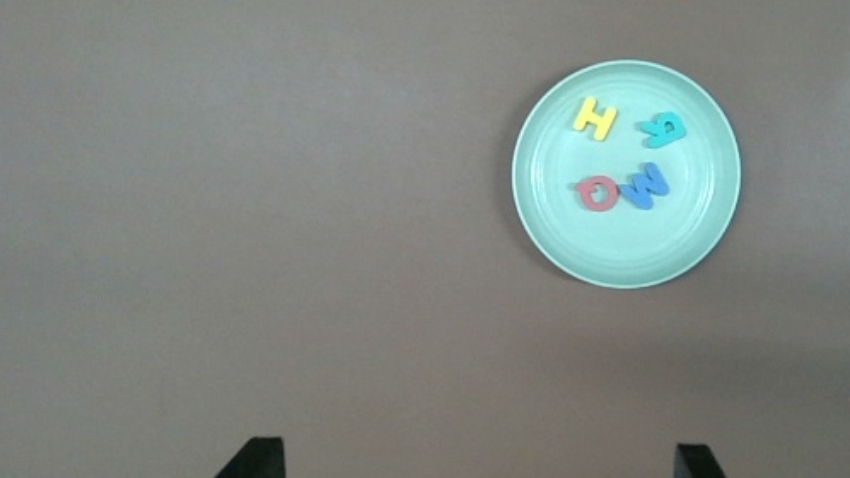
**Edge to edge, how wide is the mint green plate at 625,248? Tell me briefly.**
7.8 in wide.

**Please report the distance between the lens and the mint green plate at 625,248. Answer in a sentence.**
The depth is 23.7 in.

